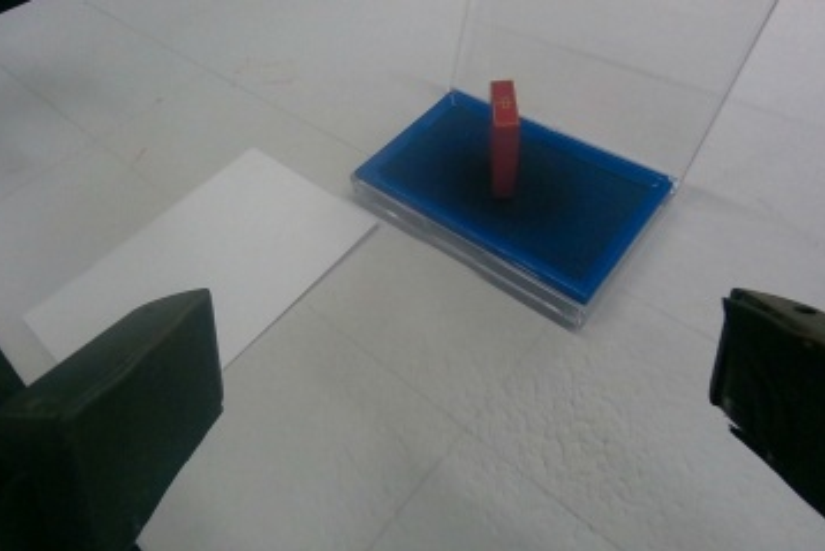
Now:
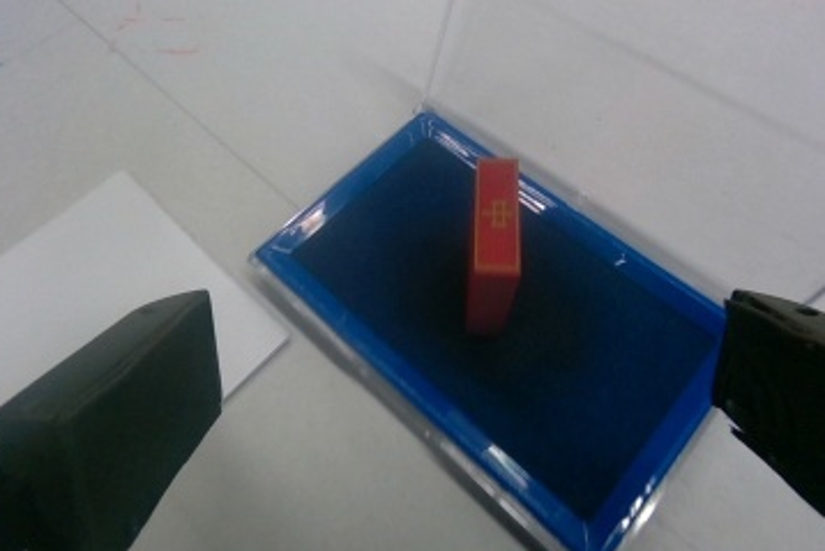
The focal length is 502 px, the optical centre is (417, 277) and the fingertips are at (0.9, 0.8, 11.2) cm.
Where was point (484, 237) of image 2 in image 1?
[498, 113]
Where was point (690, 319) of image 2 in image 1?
[629, 179]
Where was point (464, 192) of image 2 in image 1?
[483, 128]
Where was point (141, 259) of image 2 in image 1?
[275, 193]
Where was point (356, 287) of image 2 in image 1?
[420, 181]
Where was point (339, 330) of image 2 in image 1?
[413, 204]
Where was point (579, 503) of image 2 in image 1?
[571, 271]
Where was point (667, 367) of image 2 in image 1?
[618, 204]
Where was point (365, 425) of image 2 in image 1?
[434, 265]
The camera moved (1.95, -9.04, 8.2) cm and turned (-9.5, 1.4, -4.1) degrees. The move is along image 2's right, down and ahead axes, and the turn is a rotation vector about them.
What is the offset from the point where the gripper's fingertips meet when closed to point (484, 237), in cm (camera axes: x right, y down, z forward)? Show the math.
Match in image 1: (498, 113)
Lens distortion: small
With the camera's turn undone = (498, 113) rotated by (9.5, -1.4, 4.1) degrees = (506, 22)
Shift in y = 22 - 237 = -215 px
Pixels from centre = 22 - 277 = -255 px
Depth = (focal length * move down - pixels from centre * move ahead) / shift = (502 * (-9.04) - (-255) * 8.2) / (-215) = (-4538.08 - (-2091)) / (-215) = -2447.08 / (-215) = 11.4 cm
Right of the camera = (x - centre x) * depth / focal length = (484 - 417) * 11.4 / 502 = 1.5 cm
Down from the camera = (y - centre y) * depth / focal length = (237 - 277) * 11.4 / 502 = -0.9 cm
Offset = (right, down, depth) - fingertips = (1.5, -0.9, 11.4) - (0.9, 0.8, 11.2) = (0.6, -1.7, 0.2) cm
Between the fingers? maybe
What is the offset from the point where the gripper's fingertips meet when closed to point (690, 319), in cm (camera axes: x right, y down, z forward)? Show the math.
Match in image 1: (629, 179)
Lens distortion: small
With the camera's turn undone = (629, 179) rotated by (9.5, -1.4, 4.1) degrees = (634, 106)
Shift in y = 106 - 319 = -213 px
Pixels from centre = 106 - 277 = -171 px
Depth = (focal length * move down - pixels from centre * move ahead) / shift = (502 * (-9.04) - (-171) * 8.2) / (-213) = (-4538.08 - (-1402.2)) / (-213) = -3135.88 / (-213) = 14.7 cm
Right of the camera = (x - centre x) * depth / focal length = (690 - 417) * 14.7 / 502 = 8.0 cm
Down from the camera = (y - centre y) * depth / focal length = (319 - 277) * 14.7 / 502 = 1.2 cm
Offset = (right, down, depth) - fingertips = (8.0, 1.2, 14.7) - (0.9, 0.8, 11.2) = (7.1, 0.4, 3.5) cm
Between the fingers? no
